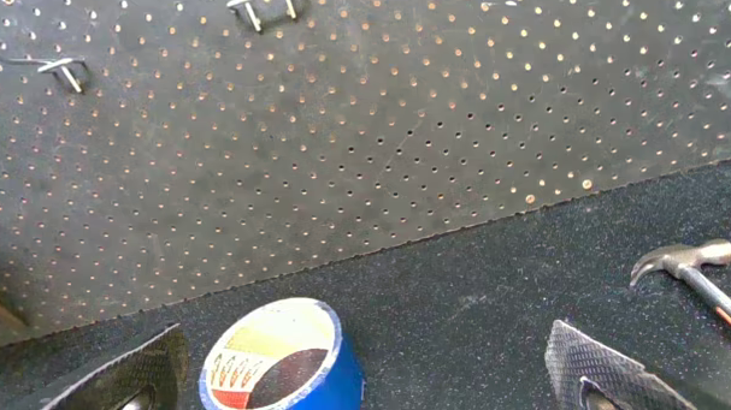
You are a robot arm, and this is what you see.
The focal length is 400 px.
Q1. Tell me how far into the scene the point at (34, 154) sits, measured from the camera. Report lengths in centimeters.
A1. about 33.9 cm

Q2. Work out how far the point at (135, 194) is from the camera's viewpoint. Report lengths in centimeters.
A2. about 35.7 cm

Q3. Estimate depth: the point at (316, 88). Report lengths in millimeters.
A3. about 315 mm

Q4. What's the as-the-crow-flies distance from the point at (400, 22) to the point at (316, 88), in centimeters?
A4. about 8.1 cm

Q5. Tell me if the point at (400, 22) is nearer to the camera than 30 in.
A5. yes

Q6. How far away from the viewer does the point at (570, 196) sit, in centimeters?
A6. about 35.3 cm

